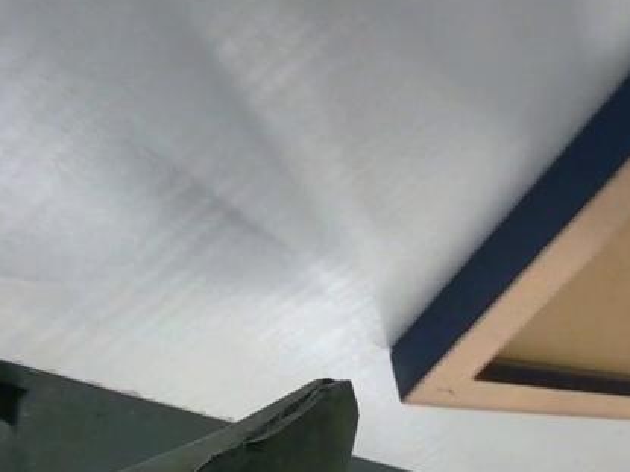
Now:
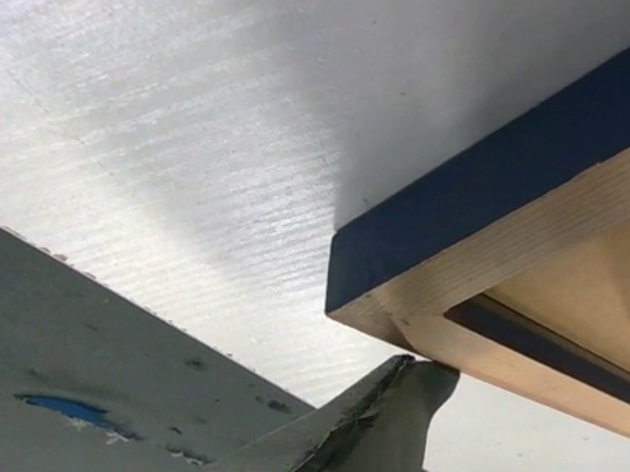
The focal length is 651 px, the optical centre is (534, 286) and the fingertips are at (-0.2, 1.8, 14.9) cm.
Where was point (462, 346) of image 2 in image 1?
[493, 395]
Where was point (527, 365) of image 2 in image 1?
[542, 392]
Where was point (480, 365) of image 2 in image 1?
[504, 398]
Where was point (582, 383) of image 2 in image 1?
[588, 392]
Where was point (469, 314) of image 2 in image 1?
[495, 373]
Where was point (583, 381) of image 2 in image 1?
[589, 391]
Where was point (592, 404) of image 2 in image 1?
[600, 404]
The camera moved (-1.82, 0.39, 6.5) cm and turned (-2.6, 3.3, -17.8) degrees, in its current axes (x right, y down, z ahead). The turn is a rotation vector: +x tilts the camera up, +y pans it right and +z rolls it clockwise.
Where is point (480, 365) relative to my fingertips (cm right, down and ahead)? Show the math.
In image 1: (504, 398)
Lens distortion: small
With the camera's turn undone = (504, 398) rotated by (2.6, -3.3, 17.8) degrees = (439, 349)
Shift in x = 439 − 480 = -41 px
Pixels from centre = 439 − 534 = -95 px
Depth = (focal length × move right − pixels from centre × move ahead) ÷ shift = (651 × (-1.82) − (-95) × 6.5) ÷ (-41) = (-1184.82 − (-617.5)) ÷ (-41) = -567.32 ÷ (-41) = 13.8 cm
Right of the camera = (x − centre x) × depth ÷ focal length = (480 − 534) × 13.8 ÷ 651 = -1.1 cm
Down from the camera = (y − centre y) × depth ÷ focal length = (365 − 286) × 13.8 ÷ 651 = 1.7 cm
Offset = (right, down, depth) − fingertips = (-1.1, 1.7, 13.8) − (-0.2, 1.8, 14.9) = (-0.9, -0.1, -1.1) cm
Between the fingers? maybe
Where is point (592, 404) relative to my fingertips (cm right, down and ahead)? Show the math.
In image 1: (600, 404)
Lens distortion: small
With the camera's turn undone = (600, 404) rotated by (2.6, -3.3, 17.8) degrees = (528, 382)
Shift in x = 528 − 592 = -64 px
Pixels from centre = 528 − 534 = -6 px
Depth = (focal length × move right − pixels from centre × move ahead) ÷ shift = (651 × (-1.82) − (-6) × 6.5) ÷ (-64) = (-1184.82 − (-39)) ÷ (-64) = -1145.82 ÷ (-64) = 17.9 cm
Right of the camera = (x − centre x) × depth ÷ focal length = (592 − 534) × 17.9 ÷ 651 = 1.6 cm
Down from the camera = (y − centre y) × depth ÷ focal length = (404 − 286) × 17.9 ÷ 651 = 3.2 cm
Offset = (right, down, depth) − fingertips = (1.6, 3.2, 17.9) − (-0.2, 1.8, 14.9) = (1.8, 1.4, 3.0) cm
Between the fingers? no
